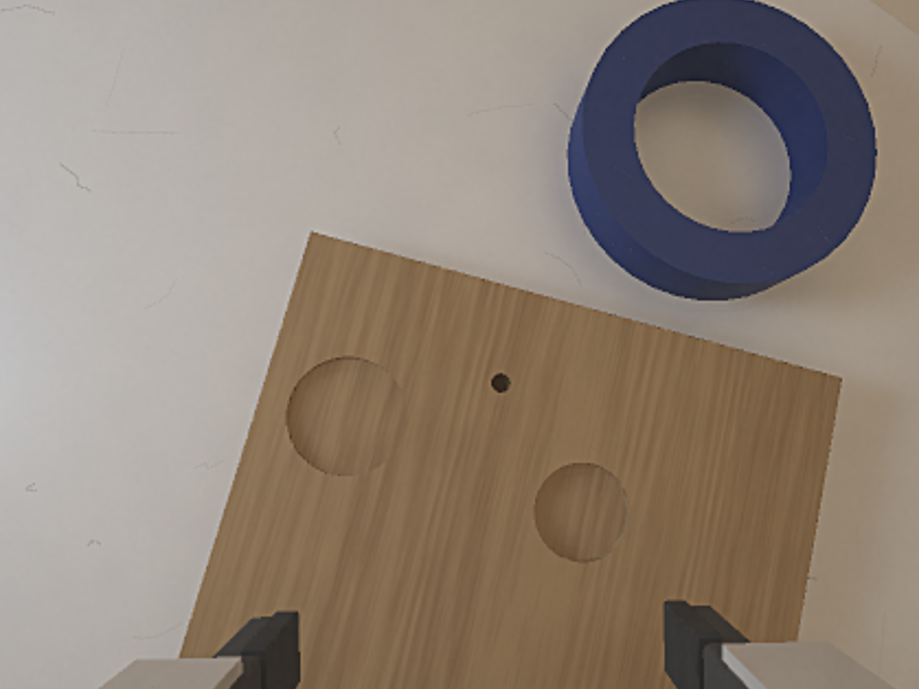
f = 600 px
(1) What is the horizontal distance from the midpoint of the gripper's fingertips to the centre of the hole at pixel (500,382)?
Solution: ~3 inches
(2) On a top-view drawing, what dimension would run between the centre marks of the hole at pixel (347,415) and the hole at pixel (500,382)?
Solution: ~2 inches
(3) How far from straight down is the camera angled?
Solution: ~12 degrees
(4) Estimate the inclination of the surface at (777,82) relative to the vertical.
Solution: ~0 degrees
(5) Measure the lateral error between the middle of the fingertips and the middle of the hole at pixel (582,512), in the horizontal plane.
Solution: ~2 inches
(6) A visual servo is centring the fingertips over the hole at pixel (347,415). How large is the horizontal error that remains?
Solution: ~3 inches
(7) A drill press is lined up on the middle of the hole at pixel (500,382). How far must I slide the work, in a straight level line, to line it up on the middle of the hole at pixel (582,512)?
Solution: ~2 inches
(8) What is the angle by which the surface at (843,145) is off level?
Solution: ~0 degrees
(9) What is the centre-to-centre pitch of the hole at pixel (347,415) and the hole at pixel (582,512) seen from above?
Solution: ~4 inches
